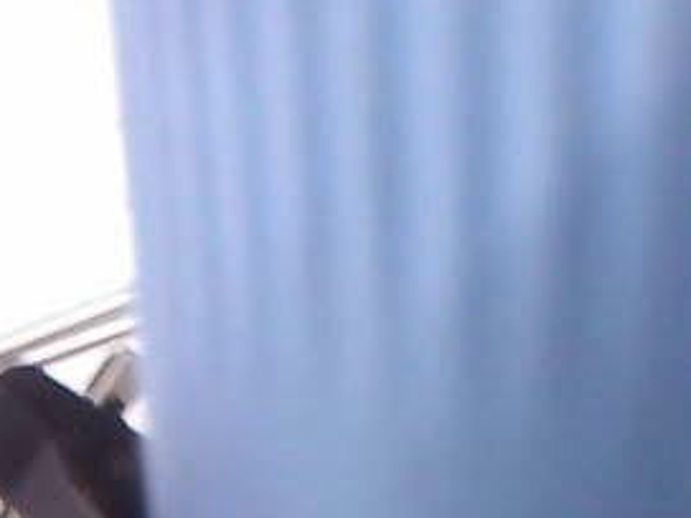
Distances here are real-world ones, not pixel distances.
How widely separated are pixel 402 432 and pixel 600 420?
0.111ft

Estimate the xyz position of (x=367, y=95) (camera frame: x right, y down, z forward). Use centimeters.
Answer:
(0.4, -2.9, 20.5)

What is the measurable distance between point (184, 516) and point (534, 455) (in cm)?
8.0

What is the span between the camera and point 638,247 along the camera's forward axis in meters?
0.161

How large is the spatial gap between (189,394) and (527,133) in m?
0.100

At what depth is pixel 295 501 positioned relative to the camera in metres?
0.194

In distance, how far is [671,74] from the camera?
16.0cm

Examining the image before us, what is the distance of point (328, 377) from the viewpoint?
0.649 ft

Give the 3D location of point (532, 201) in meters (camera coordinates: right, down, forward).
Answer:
(0.028, -0.009, 0.169)

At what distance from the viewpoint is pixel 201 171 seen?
26.1 centimetres

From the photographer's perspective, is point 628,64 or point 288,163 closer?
point 628,64

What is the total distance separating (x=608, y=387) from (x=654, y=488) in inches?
0.62

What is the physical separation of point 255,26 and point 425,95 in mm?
72

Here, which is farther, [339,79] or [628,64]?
[339,79]

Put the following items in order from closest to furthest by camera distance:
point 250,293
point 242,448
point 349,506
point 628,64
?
1. point 628,64
2. point 349,506
3. point 242,448
4. point 250,293

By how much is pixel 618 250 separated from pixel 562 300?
0.036 feet

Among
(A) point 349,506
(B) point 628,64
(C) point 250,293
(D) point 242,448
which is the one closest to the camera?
(B) point 628,64

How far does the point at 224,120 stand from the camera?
25.3 cm

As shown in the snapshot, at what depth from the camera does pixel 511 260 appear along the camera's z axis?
17.2 centimetres

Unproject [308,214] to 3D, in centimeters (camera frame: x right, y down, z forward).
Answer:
(-0.7, -0.9, 22.5)

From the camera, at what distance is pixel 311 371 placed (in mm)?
202

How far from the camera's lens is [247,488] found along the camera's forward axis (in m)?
0.206
